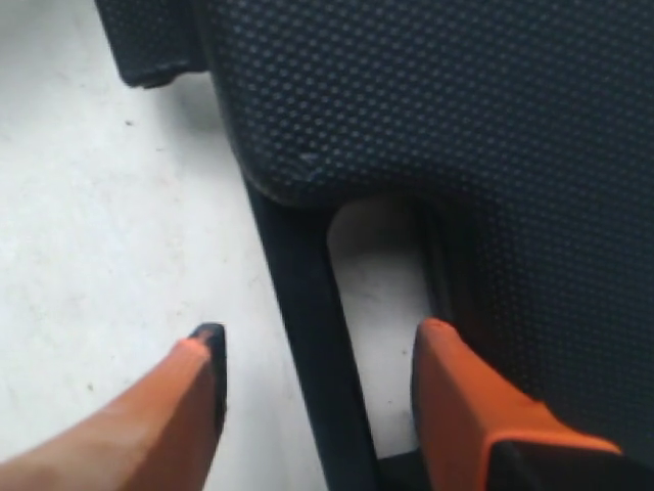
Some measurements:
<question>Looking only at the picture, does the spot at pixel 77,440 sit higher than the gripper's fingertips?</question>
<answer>nope</answer>
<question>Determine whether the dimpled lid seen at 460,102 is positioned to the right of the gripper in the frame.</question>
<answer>yep</answer>
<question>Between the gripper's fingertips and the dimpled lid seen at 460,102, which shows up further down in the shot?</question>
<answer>the gripper's fingertips</answer>
